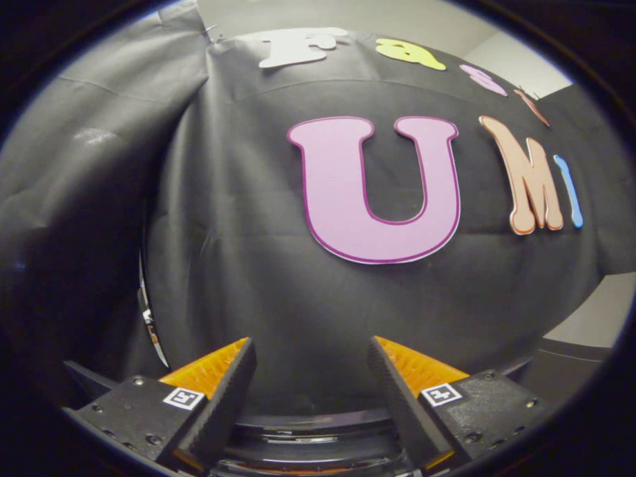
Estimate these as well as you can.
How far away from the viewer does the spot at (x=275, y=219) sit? approx. 36.8 cm
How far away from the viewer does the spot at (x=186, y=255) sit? approx. 28.0 cm
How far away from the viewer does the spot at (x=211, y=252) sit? approx. 33.8 cm
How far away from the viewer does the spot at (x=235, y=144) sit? approx. 39.4 cm
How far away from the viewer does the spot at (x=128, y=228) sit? approx. 23.2 cm
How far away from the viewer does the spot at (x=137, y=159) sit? approx. 21.9 cm
